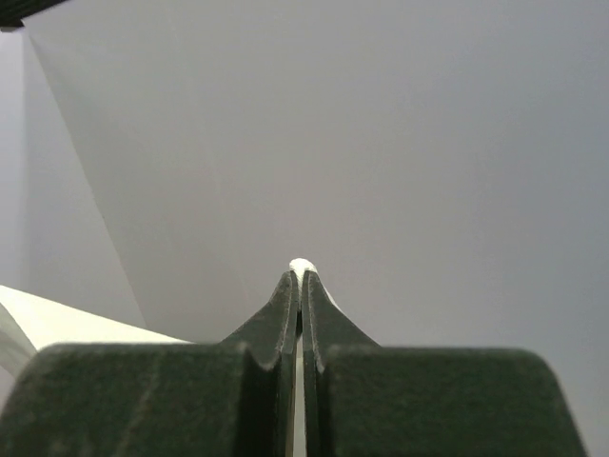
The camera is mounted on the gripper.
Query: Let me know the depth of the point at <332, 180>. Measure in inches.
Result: Roughly 26.9 inches.
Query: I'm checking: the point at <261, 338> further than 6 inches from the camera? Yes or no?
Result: no
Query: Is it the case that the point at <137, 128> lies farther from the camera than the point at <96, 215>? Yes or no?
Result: no
